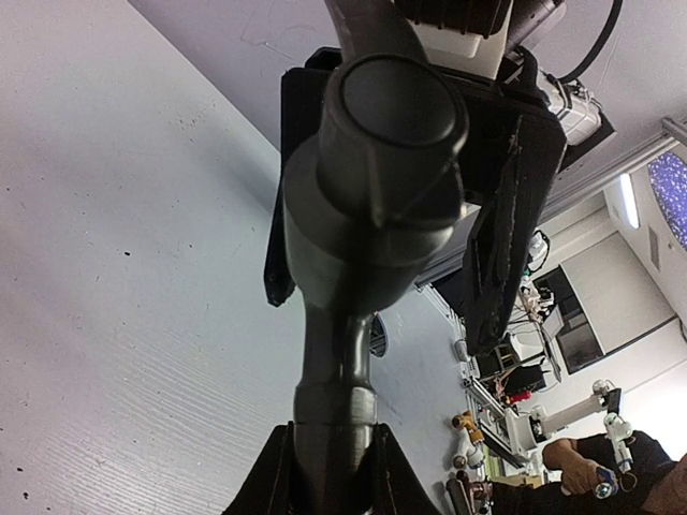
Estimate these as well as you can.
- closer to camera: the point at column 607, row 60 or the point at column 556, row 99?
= point at column 556, row 99
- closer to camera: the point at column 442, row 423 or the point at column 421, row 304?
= point at column 442, row 423
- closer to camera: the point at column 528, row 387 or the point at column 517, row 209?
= point at column 517, row 209
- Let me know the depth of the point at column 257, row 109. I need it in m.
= 0.618
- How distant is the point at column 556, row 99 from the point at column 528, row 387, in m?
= 4.236
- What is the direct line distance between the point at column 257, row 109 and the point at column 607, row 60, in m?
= 0.677
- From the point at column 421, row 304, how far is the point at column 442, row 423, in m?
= 0.294
